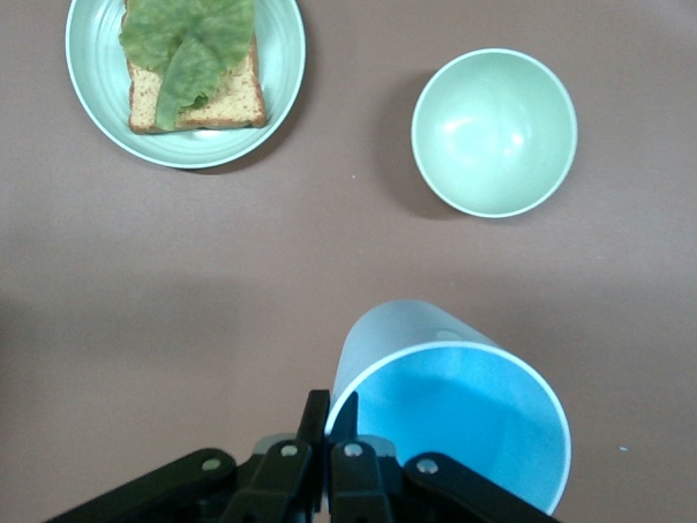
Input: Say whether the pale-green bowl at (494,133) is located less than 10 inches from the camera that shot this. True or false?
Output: false
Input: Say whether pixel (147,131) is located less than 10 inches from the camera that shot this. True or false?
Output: false
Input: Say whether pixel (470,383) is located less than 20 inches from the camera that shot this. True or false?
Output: true
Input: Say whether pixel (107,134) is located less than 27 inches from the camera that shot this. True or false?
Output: true
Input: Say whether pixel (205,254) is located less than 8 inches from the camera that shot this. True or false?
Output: false
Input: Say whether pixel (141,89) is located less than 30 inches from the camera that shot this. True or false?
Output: true
